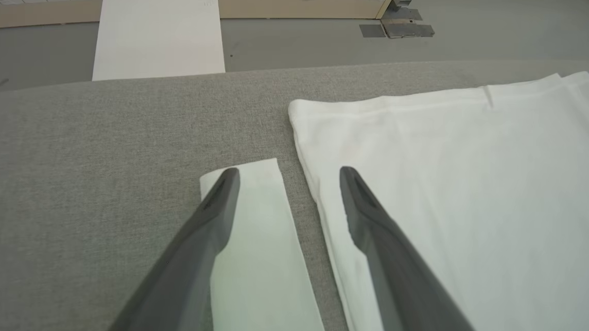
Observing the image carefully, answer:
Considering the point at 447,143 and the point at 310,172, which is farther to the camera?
the point at 447,143

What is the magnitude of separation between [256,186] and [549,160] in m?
0.243

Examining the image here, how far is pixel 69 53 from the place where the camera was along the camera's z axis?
1.779ft

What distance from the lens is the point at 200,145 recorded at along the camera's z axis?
0.545ft

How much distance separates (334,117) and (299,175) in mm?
55

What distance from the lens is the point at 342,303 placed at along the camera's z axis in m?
0.145

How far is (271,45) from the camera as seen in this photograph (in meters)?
0.667

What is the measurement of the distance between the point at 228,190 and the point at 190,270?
0.034m

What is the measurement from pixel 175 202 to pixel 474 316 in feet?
0.642

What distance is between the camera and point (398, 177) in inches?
7.12

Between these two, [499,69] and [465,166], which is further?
[499,69]

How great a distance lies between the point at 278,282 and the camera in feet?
0.473

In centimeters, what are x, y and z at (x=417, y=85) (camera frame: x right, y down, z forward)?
(11.0, -7.2, 22.7)

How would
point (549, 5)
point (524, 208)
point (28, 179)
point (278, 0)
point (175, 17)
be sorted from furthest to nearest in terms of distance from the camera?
point (549, 5) → point (278, 0) → point (175, 17) → point (524, 208) → point (28, 179)

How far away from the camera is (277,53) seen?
661 mm

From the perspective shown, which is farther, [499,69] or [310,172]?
[499,69]

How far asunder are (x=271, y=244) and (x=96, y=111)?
155mm

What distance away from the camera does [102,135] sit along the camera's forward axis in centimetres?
15.9

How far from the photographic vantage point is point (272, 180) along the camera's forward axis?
0.541 feet

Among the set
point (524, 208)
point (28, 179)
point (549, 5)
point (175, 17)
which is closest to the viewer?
point (28, 179)

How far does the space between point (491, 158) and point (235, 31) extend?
666 mm

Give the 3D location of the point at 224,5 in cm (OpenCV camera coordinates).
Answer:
(-17.8, -41.1, 61.3)

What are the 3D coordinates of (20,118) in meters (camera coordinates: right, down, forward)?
(-0.192, -0.033, 0.157)
